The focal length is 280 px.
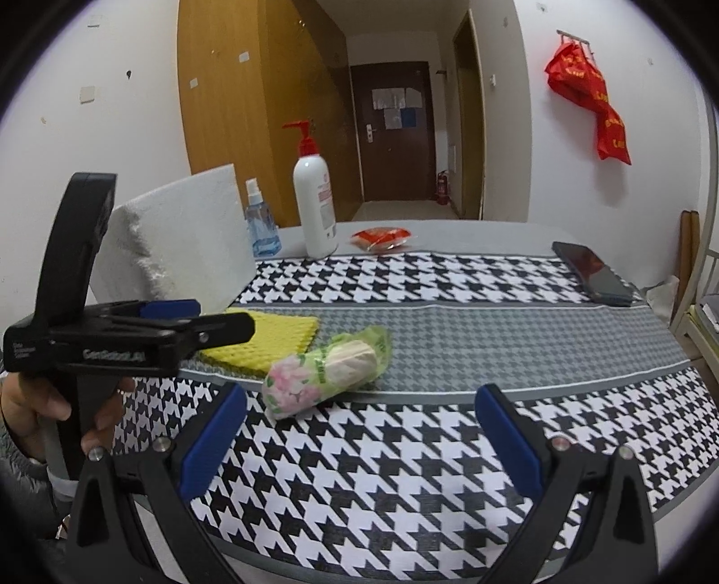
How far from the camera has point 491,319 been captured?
9.42 inches

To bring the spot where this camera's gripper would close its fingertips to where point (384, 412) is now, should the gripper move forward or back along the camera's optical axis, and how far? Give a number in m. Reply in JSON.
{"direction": "forward", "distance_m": 0.045}

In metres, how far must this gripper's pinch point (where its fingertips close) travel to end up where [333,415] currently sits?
0.062

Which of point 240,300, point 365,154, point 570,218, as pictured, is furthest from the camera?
point 365,154

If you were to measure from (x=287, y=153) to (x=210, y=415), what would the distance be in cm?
164.0

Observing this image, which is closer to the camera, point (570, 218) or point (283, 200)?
point (570, 218)

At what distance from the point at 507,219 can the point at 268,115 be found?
4.713ft

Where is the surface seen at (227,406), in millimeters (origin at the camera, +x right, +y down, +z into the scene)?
(-50, 38, 90)

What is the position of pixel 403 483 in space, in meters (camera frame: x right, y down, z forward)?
(0.024, 0.099, 0.130)

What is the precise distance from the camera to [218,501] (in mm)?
120

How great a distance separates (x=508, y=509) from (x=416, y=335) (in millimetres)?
159

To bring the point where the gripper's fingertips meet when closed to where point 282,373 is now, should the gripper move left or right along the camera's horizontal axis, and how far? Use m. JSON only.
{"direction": "left", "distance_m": 0.048}

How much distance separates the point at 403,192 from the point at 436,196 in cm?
47.2

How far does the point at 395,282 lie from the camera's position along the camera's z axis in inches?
12.37

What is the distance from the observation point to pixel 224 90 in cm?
100.6

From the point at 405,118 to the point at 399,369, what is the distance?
12.483 ft

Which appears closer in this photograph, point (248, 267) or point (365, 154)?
point (248, 267)

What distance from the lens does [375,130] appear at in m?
3.154

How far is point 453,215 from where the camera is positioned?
2.956 metres

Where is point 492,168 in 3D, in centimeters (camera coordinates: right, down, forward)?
(88.4, -92.0, 152.3)

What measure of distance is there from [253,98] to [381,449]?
5.129ft

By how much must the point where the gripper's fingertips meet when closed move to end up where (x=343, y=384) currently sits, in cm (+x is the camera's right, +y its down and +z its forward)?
(-1.1, 1.3, 3.8)

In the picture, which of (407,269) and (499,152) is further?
(499,152)

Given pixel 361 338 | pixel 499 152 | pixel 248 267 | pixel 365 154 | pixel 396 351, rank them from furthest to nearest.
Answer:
pixel 365 154, pixel 499 152, pixel 248 267, pixel 396 351, pixel 361 338

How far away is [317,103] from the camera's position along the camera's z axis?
5.785 feet

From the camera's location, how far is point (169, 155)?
3.603 ft

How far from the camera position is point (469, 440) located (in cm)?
14.6
